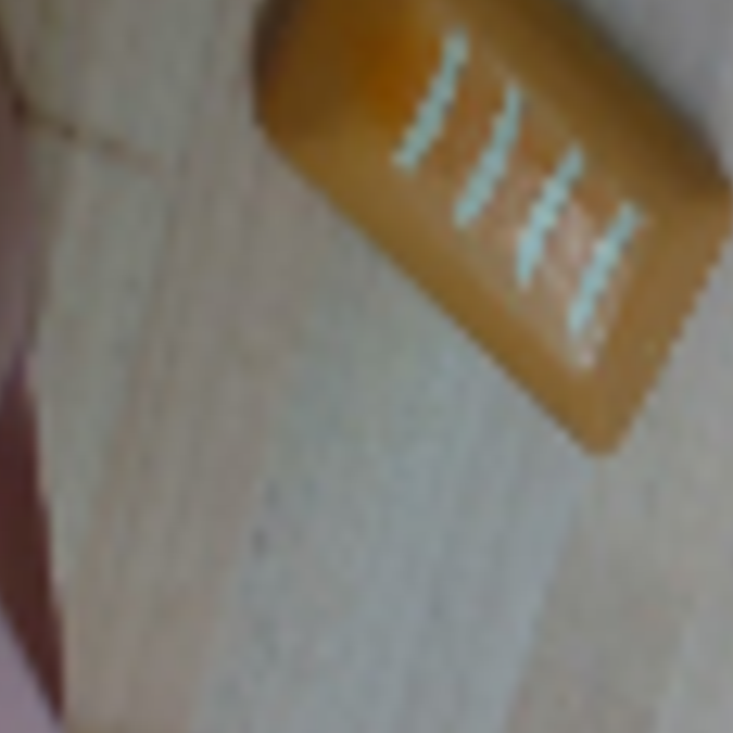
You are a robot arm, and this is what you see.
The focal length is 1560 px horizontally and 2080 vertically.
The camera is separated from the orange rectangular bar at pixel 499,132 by 12 in.
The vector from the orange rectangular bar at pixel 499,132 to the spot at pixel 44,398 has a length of 4 in.
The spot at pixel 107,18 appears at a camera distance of 13 in.
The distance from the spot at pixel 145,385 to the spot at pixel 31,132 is 2 in.
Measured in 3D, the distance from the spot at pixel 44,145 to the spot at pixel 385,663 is 5 in.
